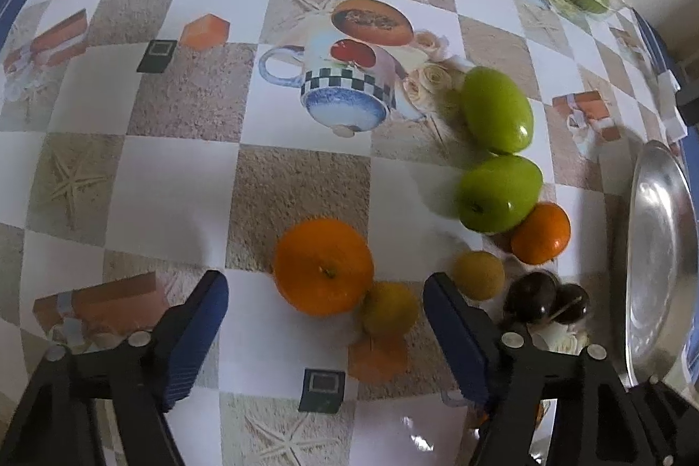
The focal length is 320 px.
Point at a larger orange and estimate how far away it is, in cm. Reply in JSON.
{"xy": [322, 267], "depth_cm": 11.4}
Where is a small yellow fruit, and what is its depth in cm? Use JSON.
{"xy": [477, 273], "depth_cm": 13.4}
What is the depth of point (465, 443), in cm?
12.9
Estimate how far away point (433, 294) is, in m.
0.101
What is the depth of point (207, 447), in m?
0.116
